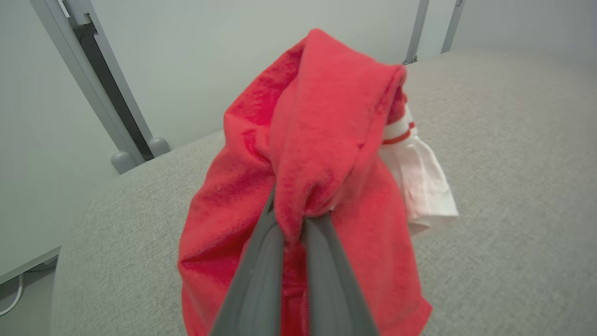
<question>Distance, the sofa at x=514, y=187 to pixel x=251, y=28? A rough figure will do. Write numbers in words.</question>
<answer>fifty-seven centimetres</answer>
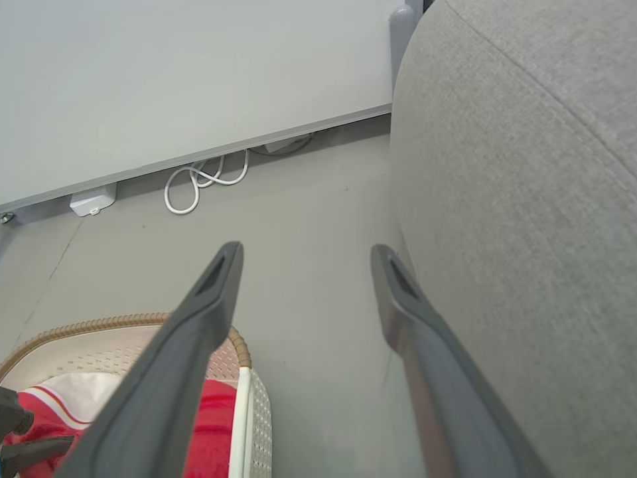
<question>Distance, the basket at x=87, y=324 to the seat at x=551, y=200? A rough figure will do. Write numbers in words.</question>
<answer>forty-one centimetres</answer>
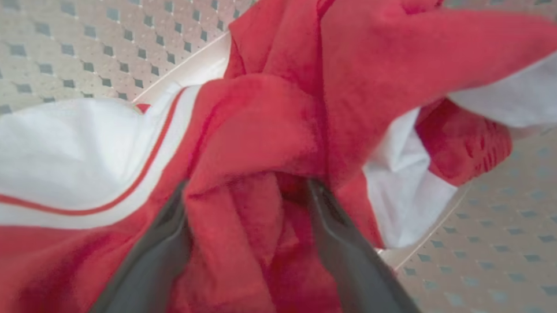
<question>Distance, pixel x=207, y=13 to pixel x=30, y=5? A rough figure will do. Write numbers in words.</question>
<answer>nine centimetres</answer>
